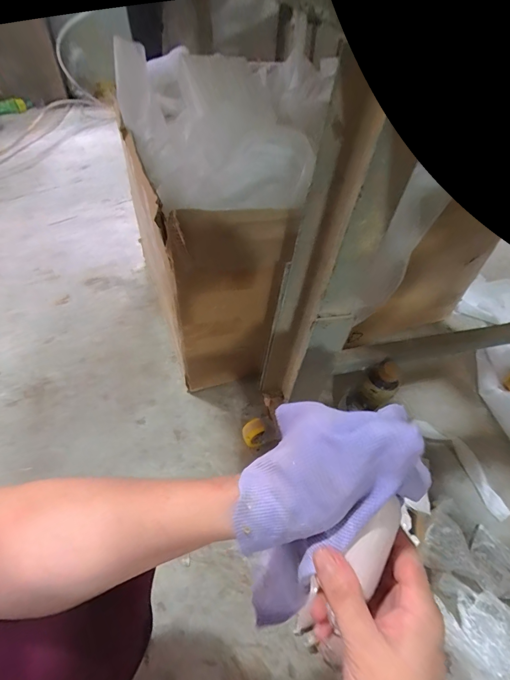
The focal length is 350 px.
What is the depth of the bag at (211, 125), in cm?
56.5
